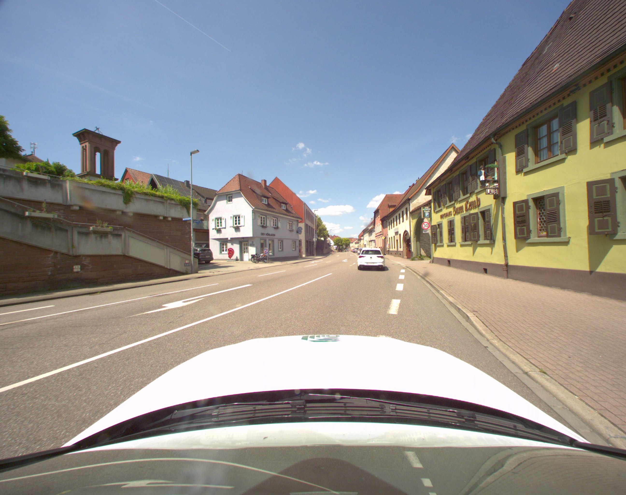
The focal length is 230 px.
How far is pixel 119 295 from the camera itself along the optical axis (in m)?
8.90

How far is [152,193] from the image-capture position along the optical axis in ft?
52.8

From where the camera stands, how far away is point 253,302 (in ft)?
21.5

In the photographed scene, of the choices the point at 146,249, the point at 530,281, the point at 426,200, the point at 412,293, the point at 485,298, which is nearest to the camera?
the point at 485,298

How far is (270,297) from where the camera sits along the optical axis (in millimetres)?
7232

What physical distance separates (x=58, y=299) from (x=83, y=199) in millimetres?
6770

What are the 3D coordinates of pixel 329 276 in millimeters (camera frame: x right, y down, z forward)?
(611, 1573, 12150)

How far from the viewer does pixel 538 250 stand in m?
7.99

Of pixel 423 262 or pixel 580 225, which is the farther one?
pixel 423 262

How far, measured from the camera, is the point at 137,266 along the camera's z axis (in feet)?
42.5

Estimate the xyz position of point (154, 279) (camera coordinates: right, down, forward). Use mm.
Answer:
(-9547, 1892, 13697)

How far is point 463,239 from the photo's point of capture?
518 inches

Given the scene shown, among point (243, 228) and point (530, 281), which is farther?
point (243, 228)

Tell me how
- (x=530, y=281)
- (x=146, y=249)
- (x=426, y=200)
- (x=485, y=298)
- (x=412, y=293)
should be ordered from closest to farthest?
(x=485, y=298) < (x=412, y=293) < (x=530, y=281) < (x=146, y=249) < (x=426, y=200)

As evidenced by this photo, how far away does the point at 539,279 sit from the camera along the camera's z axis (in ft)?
26.1

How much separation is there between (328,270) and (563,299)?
442 inches

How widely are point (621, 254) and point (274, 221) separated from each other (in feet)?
88.3

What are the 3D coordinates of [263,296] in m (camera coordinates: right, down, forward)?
(-1.72, 1.57, 7.43)

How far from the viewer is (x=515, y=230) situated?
8.65m

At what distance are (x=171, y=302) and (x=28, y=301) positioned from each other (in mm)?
5886

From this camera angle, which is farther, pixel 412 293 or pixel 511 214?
pixel 511 214

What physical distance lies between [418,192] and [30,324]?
25.8 meters

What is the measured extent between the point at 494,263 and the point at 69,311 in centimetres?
1478
